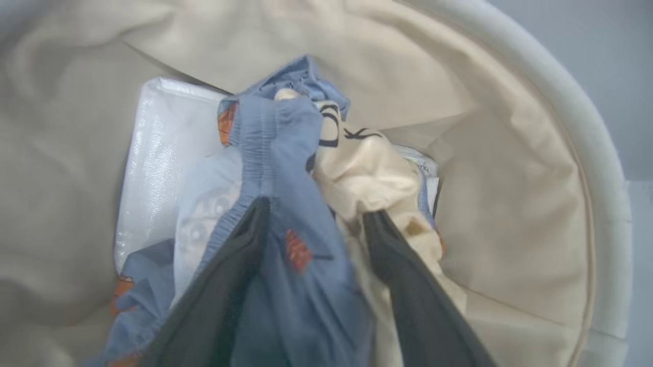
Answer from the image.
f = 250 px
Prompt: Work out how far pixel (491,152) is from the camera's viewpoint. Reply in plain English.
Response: It's 0.161 m away.

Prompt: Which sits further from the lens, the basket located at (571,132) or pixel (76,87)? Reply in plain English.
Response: Pixel (76,87), I'd say.

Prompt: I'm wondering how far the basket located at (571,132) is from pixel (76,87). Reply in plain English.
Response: Around 0.284 m, point to point.

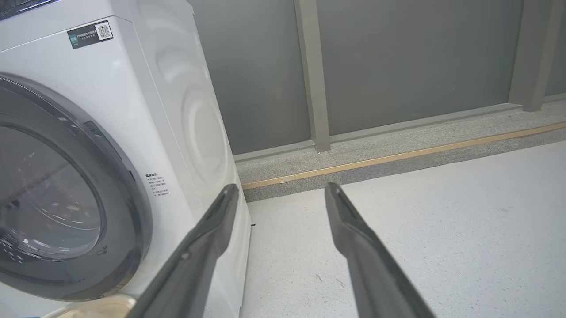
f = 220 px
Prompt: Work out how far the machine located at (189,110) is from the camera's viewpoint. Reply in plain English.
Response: It's 0.540 m away.

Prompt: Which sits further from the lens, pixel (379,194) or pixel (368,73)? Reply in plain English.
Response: Pixel (368,73), I'd say.

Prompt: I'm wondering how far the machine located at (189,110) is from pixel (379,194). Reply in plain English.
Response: Around 0.944 m, point to point.

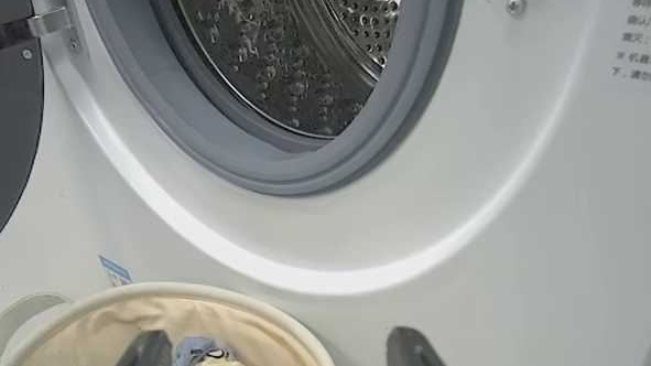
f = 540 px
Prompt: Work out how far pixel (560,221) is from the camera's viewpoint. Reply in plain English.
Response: It's 0.305 m away.

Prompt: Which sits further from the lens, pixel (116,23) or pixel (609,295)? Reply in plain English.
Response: Pixel (116,23), I'd say.

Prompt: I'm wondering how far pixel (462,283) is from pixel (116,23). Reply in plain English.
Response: Around 0.370 m, point to point.

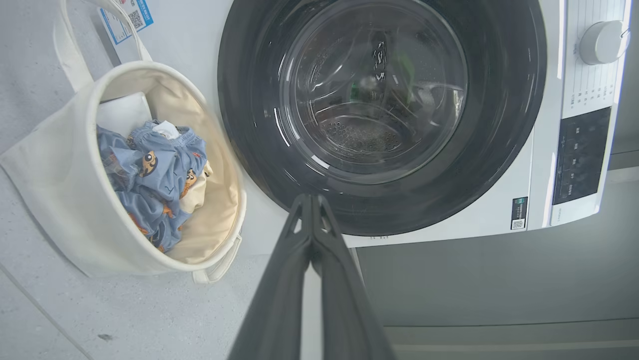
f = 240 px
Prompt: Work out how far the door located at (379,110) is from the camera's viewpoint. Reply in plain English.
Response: It's 0.443 m away.

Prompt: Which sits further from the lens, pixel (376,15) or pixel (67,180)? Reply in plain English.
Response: Pixel (376,15), I'd say.

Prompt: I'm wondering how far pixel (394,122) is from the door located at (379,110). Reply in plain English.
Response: Around 0.036 m, point to point.

